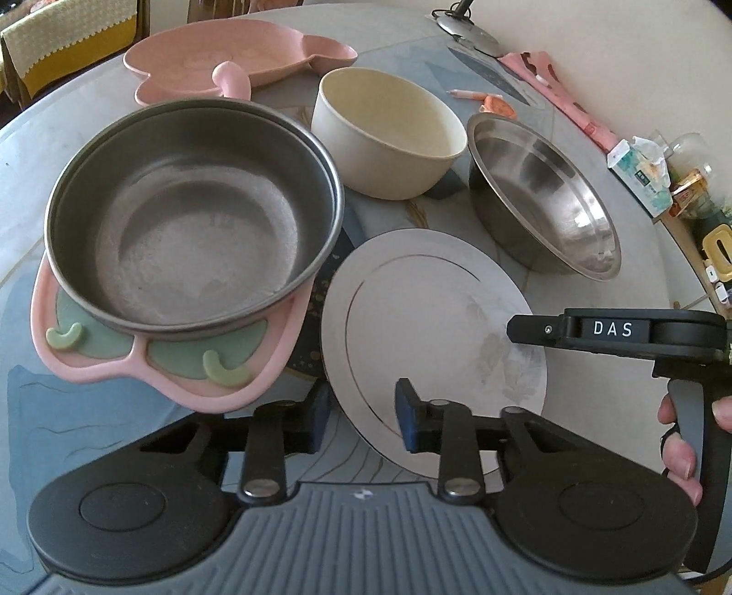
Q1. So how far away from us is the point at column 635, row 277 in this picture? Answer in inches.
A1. 15.0in

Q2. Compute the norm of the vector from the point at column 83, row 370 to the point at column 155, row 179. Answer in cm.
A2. 11.1cm

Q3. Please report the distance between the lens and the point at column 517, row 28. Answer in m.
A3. 0.670m

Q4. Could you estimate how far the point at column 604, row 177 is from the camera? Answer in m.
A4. 0.508m

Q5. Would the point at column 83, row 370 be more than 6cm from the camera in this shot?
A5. Yes

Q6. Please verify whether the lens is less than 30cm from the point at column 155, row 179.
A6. Yes

